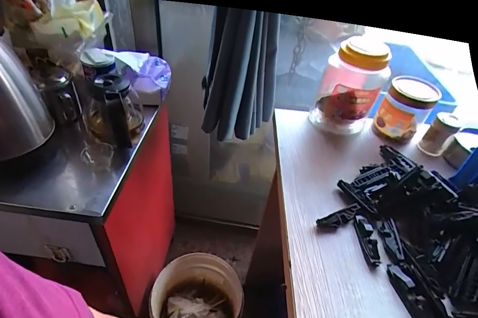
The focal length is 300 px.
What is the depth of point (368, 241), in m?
0.414
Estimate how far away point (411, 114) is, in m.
0.560
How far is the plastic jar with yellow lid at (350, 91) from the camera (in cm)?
60.4
